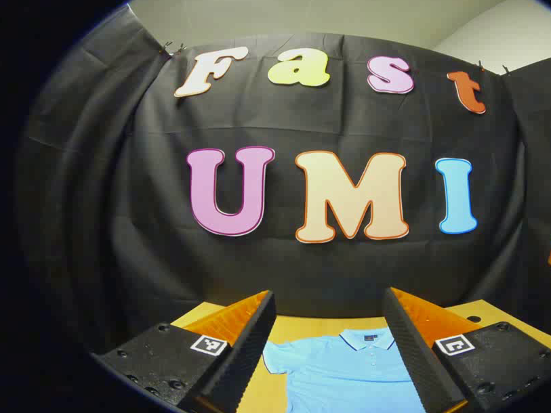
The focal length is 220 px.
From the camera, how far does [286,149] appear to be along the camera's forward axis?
2.136 feet

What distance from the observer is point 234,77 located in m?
0.749

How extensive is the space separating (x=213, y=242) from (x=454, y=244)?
773mm

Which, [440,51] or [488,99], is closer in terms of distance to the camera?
[488,99]

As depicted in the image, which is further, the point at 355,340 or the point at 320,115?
the point at 320,115

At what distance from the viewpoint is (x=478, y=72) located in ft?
1.581

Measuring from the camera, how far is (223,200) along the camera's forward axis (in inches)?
26.58

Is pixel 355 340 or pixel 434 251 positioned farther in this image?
pixel 434 251

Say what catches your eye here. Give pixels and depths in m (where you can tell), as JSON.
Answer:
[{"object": "black cloth wall", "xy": [333, 122], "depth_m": 0.642}, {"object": "light blue polo shirt", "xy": [342, 382]}, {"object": "wooden table", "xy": [255, 397]}]

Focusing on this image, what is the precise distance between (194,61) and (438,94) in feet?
3.858

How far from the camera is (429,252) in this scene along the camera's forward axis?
51.9cm

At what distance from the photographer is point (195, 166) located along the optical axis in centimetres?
69.1

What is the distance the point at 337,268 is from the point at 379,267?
0.413ft

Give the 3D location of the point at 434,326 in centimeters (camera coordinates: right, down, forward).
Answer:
(7.3, 7.2, 7.0)

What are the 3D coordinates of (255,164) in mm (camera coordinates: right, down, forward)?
(-62, -138, 635)

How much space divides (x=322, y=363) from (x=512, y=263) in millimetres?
787

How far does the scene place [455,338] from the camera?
0.164 ft

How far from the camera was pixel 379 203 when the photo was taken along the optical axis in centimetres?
56.7
